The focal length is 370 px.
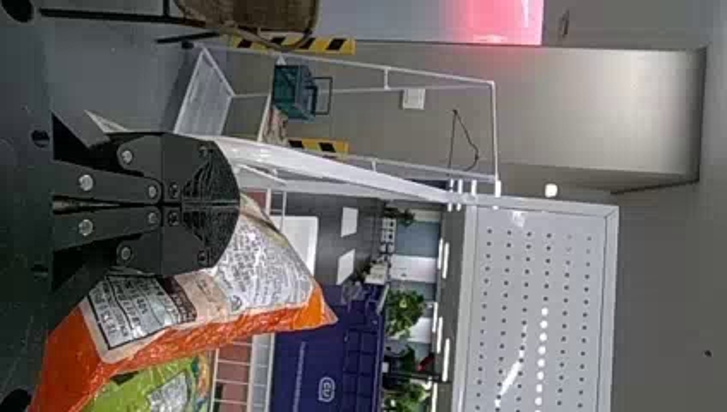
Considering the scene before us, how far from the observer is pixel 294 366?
1.143 meters

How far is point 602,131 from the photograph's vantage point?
2016 millimetres

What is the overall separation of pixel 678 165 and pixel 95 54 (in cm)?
277.5

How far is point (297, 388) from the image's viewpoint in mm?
1139

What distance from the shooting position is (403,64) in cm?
219.5

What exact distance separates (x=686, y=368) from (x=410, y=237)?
315.59 inches

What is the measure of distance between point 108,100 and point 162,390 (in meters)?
1.536

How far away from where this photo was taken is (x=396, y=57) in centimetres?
220.3

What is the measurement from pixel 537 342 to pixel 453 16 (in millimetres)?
2158

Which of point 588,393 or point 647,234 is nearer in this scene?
point 588,393

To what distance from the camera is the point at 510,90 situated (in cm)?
209.9

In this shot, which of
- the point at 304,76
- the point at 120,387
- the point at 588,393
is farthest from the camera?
the point at 304,76

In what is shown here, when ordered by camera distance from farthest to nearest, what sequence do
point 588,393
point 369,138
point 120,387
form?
point 369,138, point 588,393, point 120,387

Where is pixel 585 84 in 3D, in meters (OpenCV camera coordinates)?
(1.232, -0.664, 2.045)

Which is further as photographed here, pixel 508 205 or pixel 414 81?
pixel 414 81

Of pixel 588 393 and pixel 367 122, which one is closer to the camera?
pixel 588 393

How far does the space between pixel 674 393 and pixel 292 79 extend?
2.585m

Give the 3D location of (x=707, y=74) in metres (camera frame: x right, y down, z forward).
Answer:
(1.837, -0.694, 1.970)

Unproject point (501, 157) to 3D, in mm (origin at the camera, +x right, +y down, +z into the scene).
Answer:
(775, -267, 2085)

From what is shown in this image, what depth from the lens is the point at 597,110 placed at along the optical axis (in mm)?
2027

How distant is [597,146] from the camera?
2.015m

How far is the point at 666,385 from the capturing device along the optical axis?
201.7 centimetres

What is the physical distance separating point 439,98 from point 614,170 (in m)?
1.035
